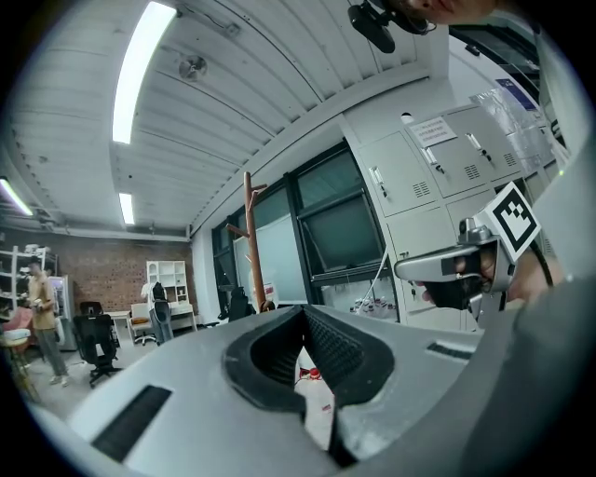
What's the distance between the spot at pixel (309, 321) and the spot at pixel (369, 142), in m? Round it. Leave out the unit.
0.92
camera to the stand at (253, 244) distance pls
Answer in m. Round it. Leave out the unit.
0.53
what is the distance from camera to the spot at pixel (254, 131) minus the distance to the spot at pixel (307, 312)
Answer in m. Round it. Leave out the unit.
1.38
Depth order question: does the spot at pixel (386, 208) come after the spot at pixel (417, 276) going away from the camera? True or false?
True.
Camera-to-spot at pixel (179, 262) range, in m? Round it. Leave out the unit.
3.16
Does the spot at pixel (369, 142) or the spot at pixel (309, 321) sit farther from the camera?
spot at pixel (369, 142)
